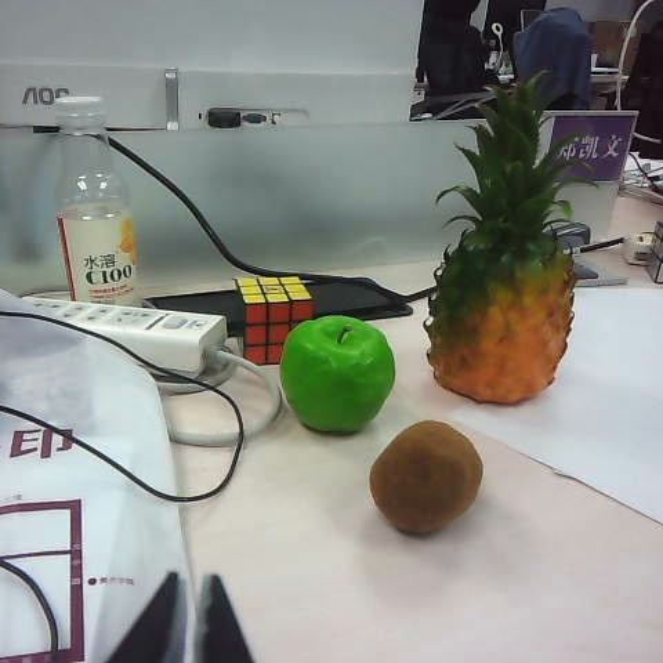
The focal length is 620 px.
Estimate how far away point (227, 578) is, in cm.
31.7
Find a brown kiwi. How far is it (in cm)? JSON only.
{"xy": [424, 475], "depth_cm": 32.4}
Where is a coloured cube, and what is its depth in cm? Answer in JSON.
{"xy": [274, 319], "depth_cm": 50.6}
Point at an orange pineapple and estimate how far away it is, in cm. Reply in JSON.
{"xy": [500, 299], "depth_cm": 42.3}
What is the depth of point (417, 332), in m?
0.584
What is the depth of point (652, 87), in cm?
103.7
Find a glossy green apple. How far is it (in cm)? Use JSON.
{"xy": [336, 372], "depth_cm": 39.8}
